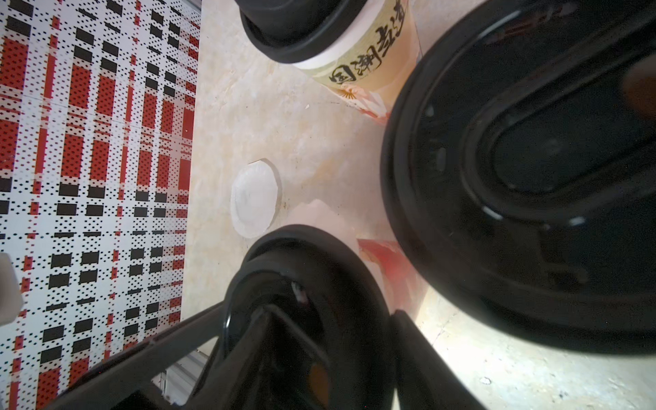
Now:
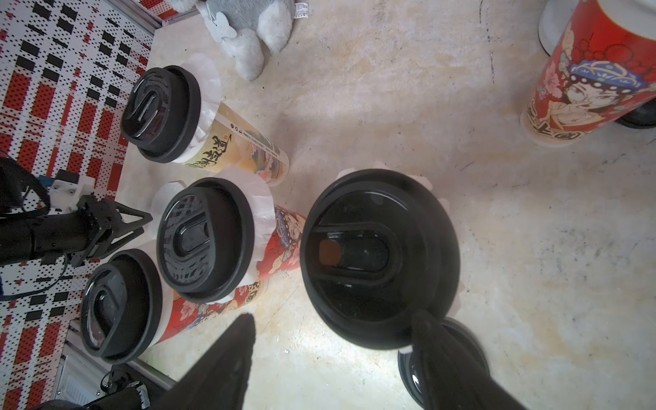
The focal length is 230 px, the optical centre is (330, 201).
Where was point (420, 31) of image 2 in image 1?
out of view
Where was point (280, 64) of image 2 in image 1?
out of view
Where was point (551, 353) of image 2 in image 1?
out of view
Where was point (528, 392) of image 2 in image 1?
out of view
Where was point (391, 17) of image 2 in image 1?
out of view
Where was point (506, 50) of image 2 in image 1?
out of view
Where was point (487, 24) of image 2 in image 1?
out of view
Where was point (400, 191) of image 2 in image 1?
moved
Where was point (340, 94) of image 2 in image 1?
out of view
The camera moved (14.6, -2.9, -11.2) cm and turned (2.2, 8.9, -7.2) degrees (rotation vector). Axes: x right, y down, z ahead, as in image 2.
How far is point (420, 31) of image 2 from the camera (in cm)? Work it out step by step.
In image 1: out of view, so can't triangulate
Depth ~ 32.7 cm
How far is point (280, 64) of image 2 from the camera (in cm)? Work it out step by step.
In image 1: out of view, so can't triangulate
Depth ~ 41.7 cm
